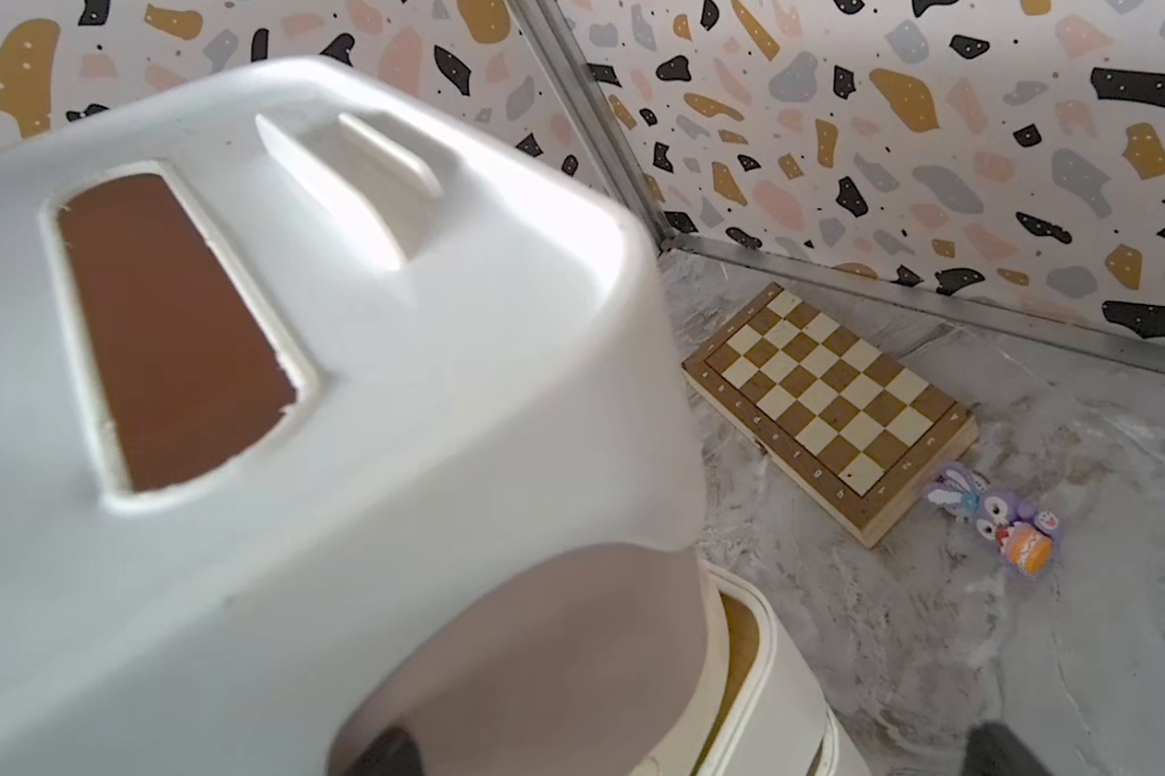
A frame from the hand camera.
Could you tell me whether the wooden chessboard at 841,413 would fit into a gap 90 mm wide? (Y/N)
N

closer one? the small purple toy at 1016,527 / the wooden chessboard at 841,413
small purple toy

